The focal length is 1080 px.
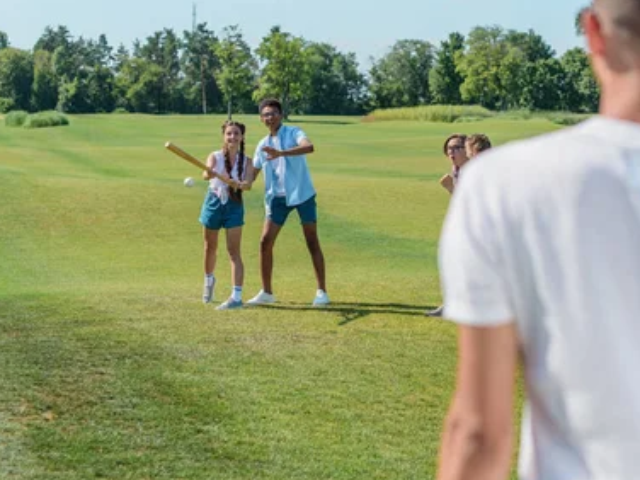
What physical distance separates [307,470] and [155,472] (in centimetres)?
83

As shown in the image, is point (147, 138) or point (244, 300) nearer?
point (244, 300)

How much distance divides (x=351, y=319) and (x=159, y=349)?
7.48 feet

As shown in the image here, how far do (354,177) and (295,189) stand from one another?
60.2 ft

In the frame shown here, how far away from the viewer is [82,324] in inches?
407

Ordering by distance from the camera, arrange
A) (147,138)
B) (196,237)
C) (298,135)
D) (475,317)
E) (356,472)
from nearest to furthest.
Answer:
1. (475,317)
2. (356,472)
3. (298,135)
4. (196,237)
5. (147,138)

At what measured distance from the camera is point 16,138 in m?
48.7

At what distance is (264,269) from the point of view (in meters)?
11.9

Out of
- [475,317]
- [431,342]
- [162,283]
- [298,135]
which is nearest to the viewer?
[475,317]

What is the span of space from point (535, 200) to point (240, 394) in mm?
6172

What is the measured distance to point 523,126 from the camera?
165ft

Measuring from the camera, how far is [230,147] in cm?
1163

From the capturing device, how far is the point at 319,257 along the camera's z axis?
11770 mm

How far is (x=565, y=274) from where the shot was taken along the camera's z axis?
1712mm

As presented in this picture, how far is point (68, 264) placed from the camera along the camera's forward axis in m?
16.7

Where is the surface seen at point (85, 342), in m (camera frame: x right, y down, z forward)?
(-1.98, 0.87, 9.38)

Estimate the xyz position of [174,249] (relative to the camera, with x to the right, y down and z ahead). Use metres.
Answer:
(-2.42, 0.15, 18.28)

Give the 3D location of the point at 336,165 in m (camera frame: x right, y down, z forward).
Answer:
(0.55, -2.51, 36.61)

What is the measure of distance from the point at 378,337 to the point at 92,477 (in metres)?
4.07

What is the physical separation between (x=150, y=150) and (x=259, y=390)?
35.4m

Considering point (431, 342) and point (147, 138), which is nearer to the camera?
point (431, 342)

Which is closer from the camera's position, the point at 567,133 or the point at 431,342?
the point at 567,133

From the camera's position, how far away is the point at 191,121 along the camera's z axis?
216 ft
